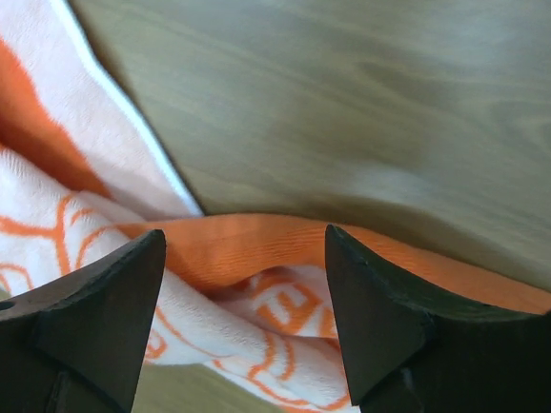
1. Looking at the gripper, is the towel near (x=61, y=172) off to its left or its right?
Left.
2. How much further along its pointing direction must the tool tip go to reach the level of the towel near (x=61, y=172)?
82 millimetres.
